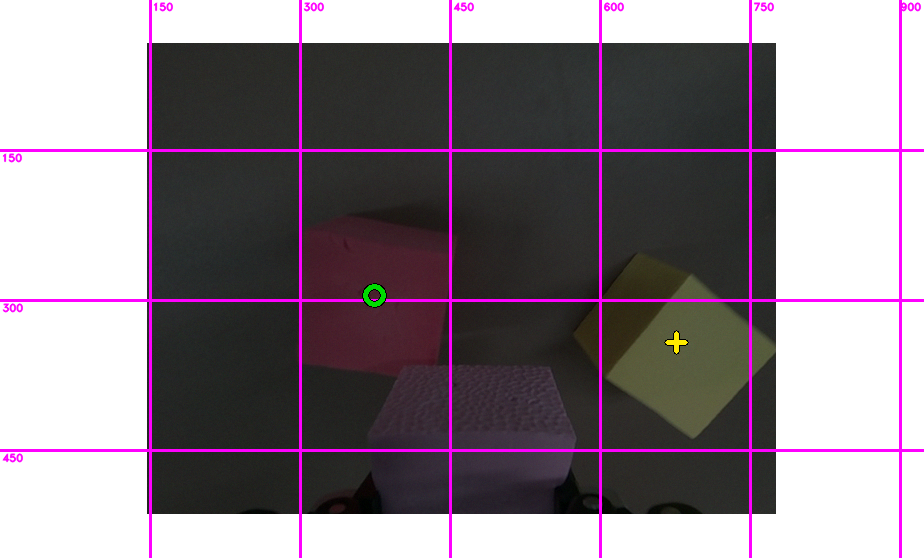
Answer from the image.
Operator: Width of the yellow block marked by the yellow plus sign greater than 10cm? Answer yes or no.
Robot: No.
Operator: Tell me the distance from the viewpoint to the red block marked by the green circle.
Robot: The depth is 18.2cm.
